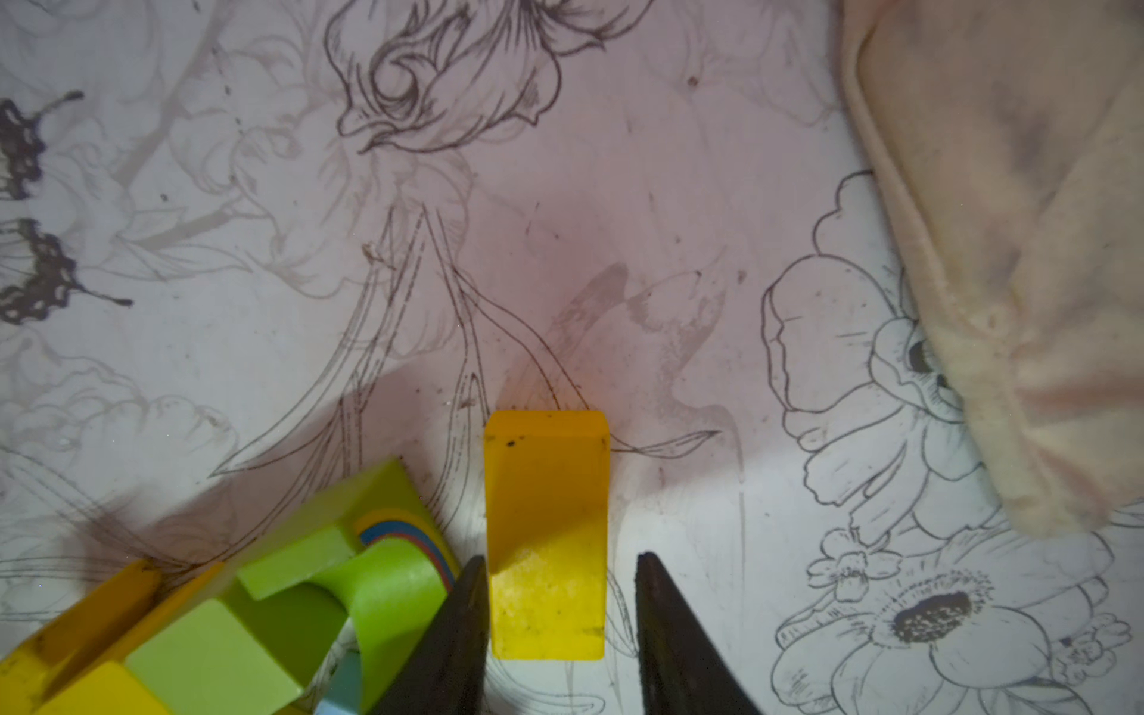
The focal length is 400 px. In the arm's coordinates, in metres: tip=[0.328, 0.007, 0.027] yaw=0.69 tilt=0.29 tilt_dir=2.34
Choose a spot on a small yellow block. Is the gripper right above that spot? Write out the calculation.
Small yellow block: pixel (545, 496)
Where the gripper would land: (563, 578)
Gap right in the picture ≈ -0.004 m
Gap up in the picture ≈ 0.020 m
Picture right, in the arm's axes = (cos(yaw), sin(yaw)) = (cos(0.69), sin(0.69)) = (0.771, 0.637)
Picture up, in the arm's axes = (-sin(yaw), cos(yaw)) = (-0.637, 0.771)
Move = gap right × picture right + gap up × picture up = -0.004 × (0.771, 0.637) + 0.020 × (-0.637, 0.771) = (-0.016, 0.013) m
Target = tip + move = (0.328, 0.007) + (-0.016, 0.013) = (0.312, 0.020) m
Distance to move = √((-0.016)² + 0.013²) = 0.021 m
Lined up (within 0.02 m)? 0.021 ≥ 0.02, so no
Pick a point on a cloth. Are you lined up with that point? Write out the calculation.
Cloth: pixel (1021, 247)
Where the gripper would land: (563, 578)
Gap right in the picture ≈ 0.100 m
Gap up in the picture ≈ 0.073 m
Picture right, in the arm's axes = (cos(yaw), sin(yaw)) = (cos(0.69), sin(0.69)) = (0.771, 0.637)
Picture up, in the arm's axes = (-sin(yaw), cos(yaw)) = (-0.637, 0.771)
Move = gap right × picture right + gap up × picture up = 0.100 × (0.771, 0.637) + 0.073 × (-0.637, 0.771) = (0.031, 0.120) m
Target = tip + move = (0.328, 0.007) + (0.031, 0.120) = (0.359, 0.127) m
Distance to move = √(0.031² + 0.120²) = 0.124 m
Lined up (within 0.02 m)? 0.124 ≥ 0.02, so no
